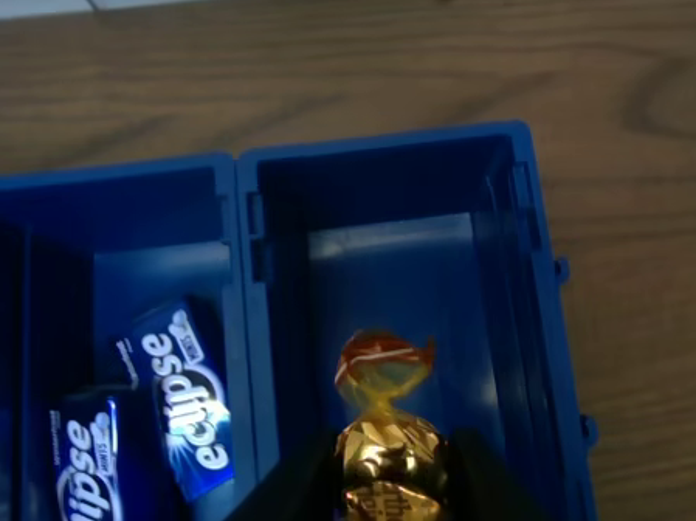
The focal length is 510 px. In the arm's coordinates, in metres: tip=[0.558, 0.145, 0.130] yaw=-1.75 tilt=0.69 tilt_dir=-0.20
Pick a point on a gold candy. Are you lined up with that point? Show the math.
Gold candy: pixel (391, 451)
Where the gripper would land if lowered vertically: (402, 427)
Gap right in the picture: about -0.002 m
Gap up in the picture: about -0.002 m
Picture right, in the arm's axes = (cos(yaw), sin(yaw)) = (cos(-1.75), sin(-1.75)) = (-0.178, -0.984)
Picture up, in the arm's axes = (-sin(yaw), cos(yaw)) = (0.984, -0.178)
Move = gap right * picture right + gap up * picture up = -0.002 * (-0.178, -0.984) + (-0.002) * (0.984, -0.178) = (-0.002, 0.002) m
New position = tip + move = (0.558, 0.145) + (-0.002, 0.002) = (0.556, 0.147) m
Length of the move = sqrt((-0.002)^2 + 0.002^2) = 0.003 m
Lined up (within 0.02 m)? 0.003 < 0.02, so yes
